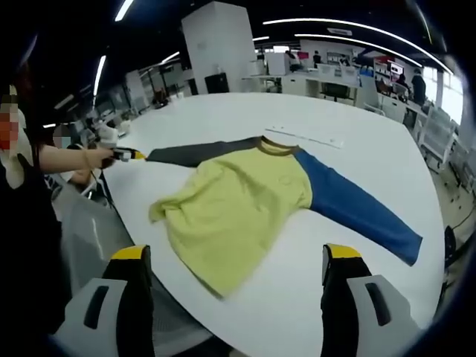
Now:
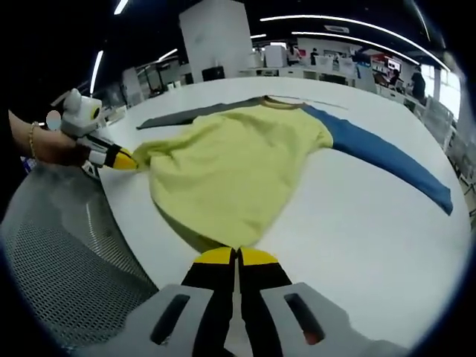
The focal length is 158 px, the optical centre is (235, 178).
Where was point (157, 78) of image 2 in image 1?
[160, 80]
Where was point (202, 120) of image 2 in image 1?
[205, 170]
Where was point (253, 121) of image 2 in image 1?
[247, 178]
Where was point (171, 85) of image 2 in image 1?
[174, 96]
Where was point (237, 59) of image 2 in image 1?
[240, 65]
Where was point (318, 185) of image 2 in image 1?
[287, 247]
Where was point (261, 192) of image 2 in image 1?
[245, 253]
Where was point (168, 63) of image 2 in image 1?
[171, 65]
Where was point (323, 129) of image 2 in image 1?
[306, 185]
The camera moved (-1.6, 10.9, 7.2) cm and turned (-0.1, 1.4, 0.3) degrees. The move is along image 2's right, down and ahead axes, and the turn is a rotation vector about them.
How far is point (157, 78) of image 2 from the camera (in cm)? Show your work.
Same point in image 1: (160, 80)
Lens distortion: too large to triangulate
Estimated depth ~ 440.0 cm
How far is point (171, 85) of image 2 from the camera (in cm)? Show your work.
Same point in image 1: (174, 96)
Lens distortion: too large to triangulate
Estimated depth ~ 142.0 cm
